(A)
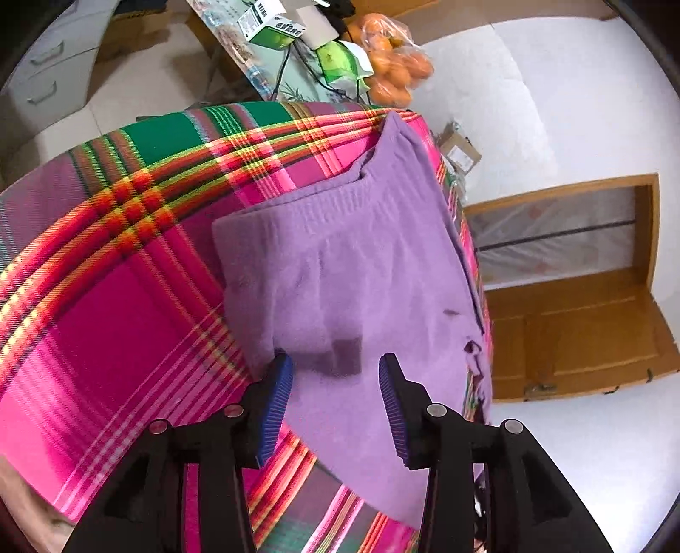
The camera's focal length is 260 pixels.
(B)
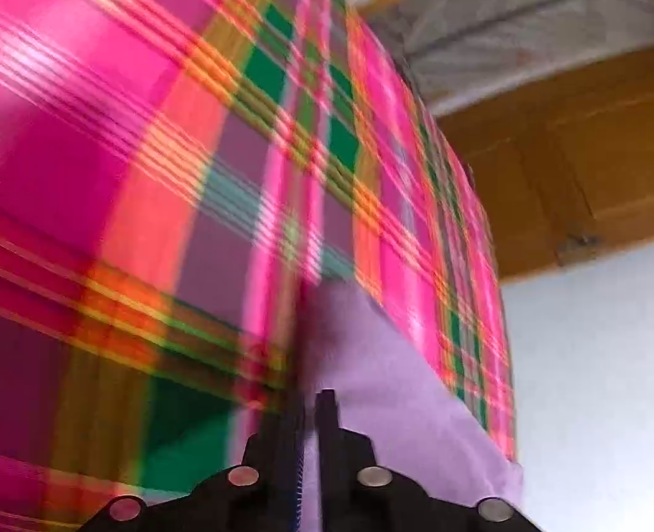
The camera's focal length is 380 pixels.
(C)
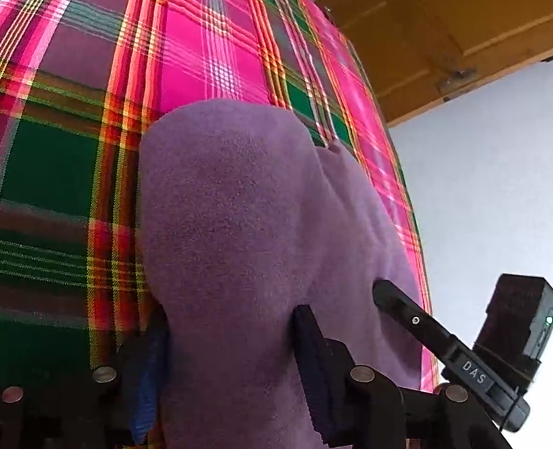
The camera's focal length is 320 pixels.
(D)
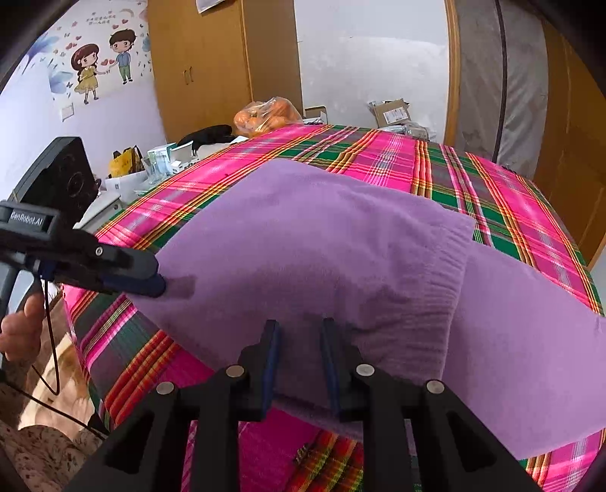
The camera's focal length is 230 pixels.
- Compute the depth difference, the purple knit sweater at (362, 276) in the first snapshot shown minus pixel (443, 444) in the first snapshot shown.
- 10.3 cm.
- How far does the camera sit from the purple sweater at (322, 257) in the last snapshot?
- 14.9 cm.
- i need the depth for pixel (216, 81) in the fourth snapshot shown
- 86.7 cm.
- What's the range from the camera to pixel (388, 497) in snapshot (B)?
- 7.2 cm.
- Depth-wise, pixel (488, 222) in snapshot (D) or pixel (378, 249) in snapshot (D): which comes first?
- Pixel (378, 249) in snapshot (D).
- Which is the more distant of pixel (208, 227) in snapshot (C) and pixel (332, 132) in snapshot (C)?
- Pixel (332, 132) in snapshot (C).
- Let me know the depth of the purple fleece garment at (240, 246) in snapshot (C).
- 11.0 cm.
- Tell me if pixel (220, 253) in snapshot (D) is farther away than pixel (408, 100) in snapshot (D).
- No.
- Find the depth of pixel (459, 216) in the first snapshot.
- 54.2 cm.
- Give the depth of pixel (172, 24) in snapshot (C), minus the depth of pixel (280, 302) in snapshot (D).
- 4.2 cm.
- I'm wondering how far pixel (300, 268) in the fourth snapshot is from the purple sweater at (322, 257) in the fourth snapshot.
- 1.6 cm.
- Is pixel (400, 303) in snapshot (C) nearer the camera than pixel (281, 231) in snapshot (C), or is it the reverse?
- Pixel (281, 231) in snapshot (C).
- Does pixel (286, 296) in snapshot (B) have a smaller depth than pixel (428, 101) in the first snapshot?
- Yes.
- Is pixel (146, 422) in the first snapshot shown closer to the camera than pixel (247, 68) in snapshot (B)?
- Yes.
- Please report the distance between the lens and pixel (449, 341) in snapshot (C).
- 17.7 cm.
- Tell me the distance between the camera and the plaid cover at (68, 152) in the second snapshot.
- 10.3 cm.
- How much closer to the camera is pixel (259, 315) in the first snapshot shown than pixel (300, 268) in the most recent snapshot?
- 3.4 cm.
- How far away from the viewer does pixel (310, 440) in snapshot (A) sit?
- 13.0 cm.
